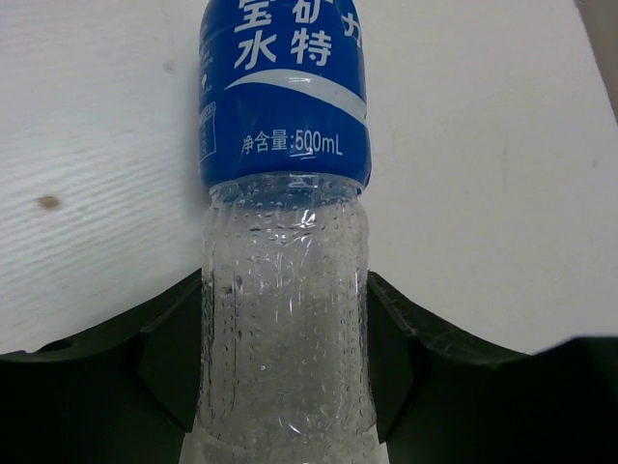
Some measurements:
For this image, determine the depth of the blue label. [m] Leave out the unit. Don't guess: give NOT_FOUND if it isn't shown.
=> 0.109
Are the camera and the spot at pixel column 232, row 20 separated by more than 0.16 m?
=> No.
How far into the scene is the spot at pixel column 299, row 97, counting from the camera (m)? Leave out the unit.
=> 0.110
